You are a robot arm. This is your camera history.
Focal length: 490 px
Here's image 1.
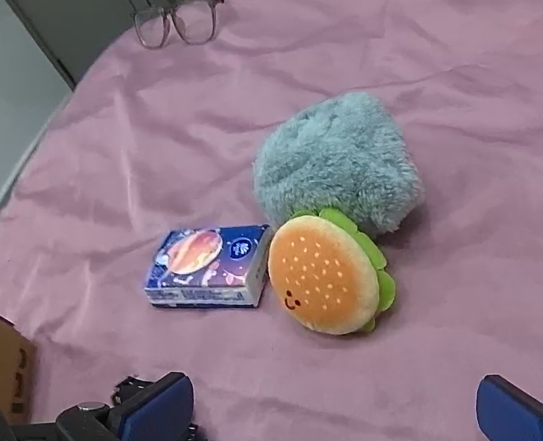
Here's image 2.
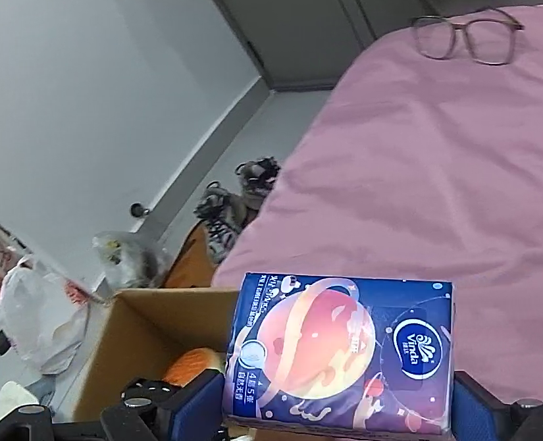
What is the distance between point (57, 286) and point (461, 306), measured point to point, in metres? 1.294 meters
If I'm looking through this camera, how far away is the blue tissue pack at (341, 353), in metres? 0.126 meters
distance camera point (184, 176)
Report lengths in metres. 1.506 meters
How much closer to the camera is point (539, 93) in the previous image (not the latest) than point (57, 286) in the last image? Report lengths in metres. 1.082 meters
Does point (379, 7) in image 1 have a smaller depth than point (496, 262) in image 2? No
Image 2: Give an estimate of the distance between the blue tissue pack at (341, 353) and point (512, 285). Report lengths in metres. 0.225 meters
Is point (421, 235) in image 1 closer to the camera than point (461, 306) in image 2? Yes
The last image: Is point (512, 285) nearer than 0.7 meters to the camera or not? Yes
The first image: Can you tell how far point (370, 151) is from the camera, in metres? 0.221 meters
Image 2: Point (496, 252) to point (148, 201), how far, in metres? 1.250 meters
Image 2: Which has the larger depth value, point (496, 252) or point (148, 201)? Point (148, 201)
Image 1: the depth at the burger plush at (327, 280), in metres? 0.214 meters
